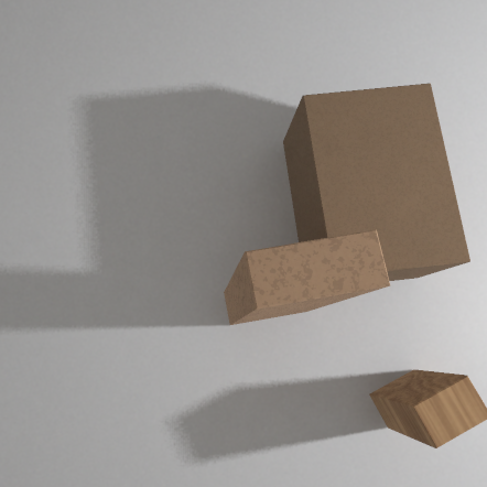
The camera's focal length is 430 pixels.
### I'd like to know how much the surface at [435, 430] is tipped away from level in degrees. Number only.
1

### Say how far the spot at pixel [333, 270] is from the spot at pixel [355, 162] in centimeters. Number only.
15.7

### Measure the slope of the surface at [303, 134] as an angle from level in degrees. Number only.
89

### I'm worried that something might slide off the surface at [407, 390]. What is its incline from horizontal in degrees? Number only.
90

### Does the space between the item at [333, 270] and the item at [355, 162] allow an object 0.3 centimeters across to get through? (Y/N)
Y

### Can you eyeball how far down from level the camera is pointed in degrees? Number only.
75

